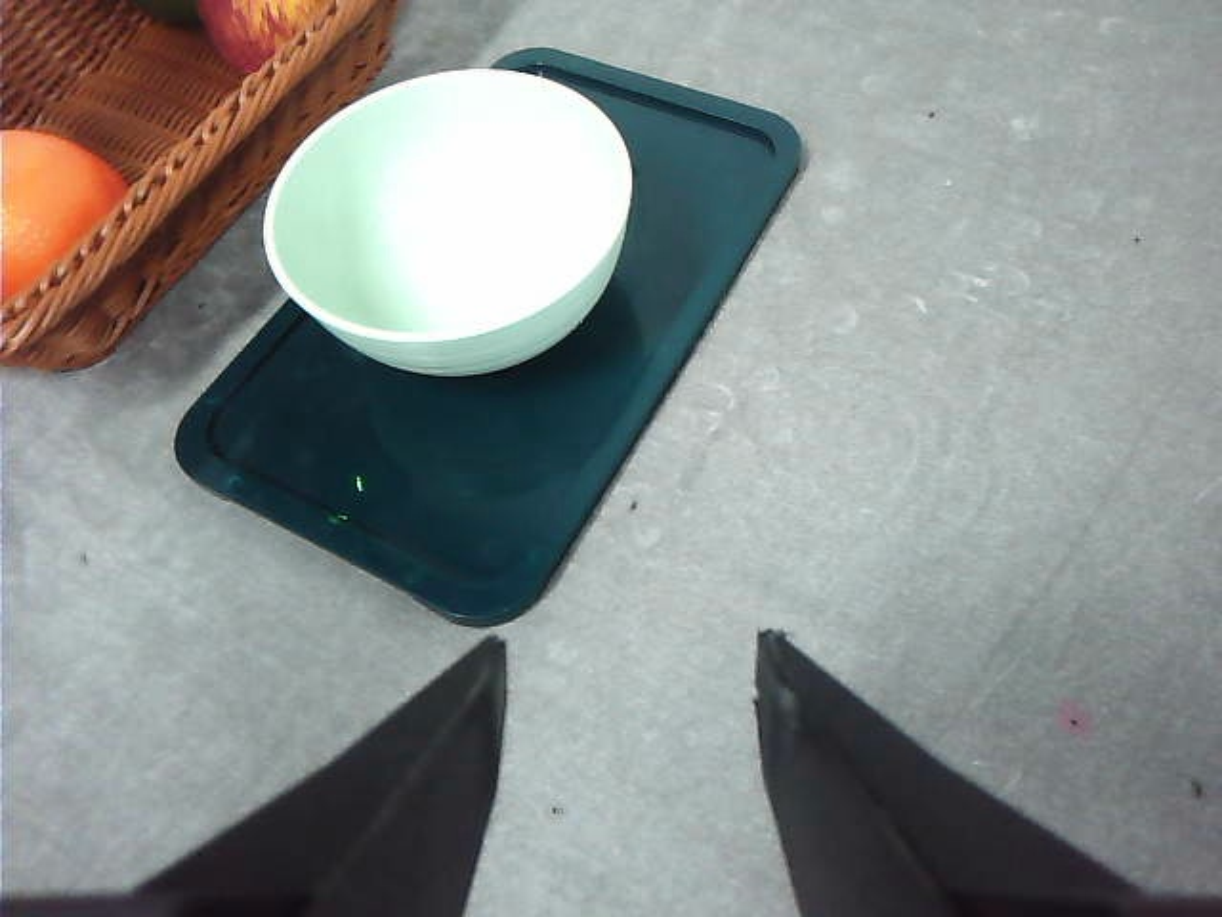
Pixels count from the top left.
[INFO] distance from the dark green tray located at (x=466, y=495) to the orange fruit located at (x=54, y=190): 19.6 cm.
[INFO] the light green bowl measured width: 12.6 cm.
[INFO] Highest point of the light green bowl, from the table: 6.4 cm.
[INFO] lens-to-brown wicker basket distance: 33.4 cm.
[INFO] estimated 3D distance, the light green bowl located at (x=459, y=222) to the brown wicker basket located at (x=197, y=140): 10.2 cm.
